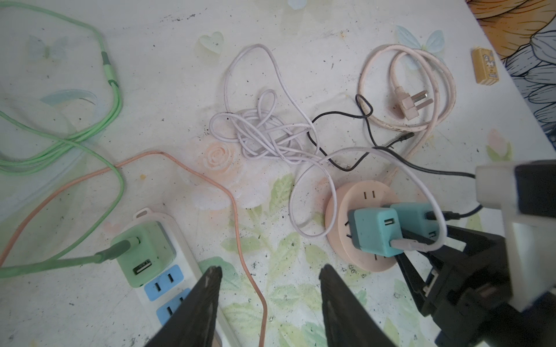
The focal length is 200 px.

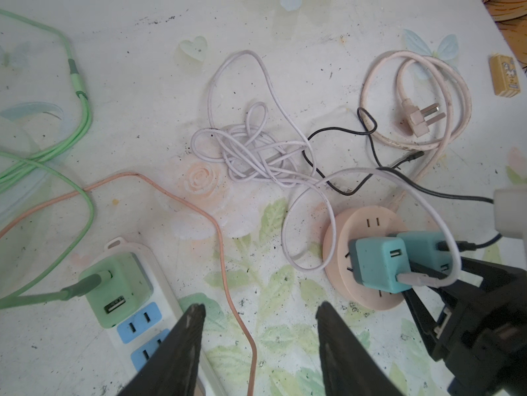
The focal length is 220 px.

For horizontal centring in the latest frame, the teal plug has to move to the left.
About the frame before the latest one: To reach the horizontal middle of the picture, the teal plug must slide left.
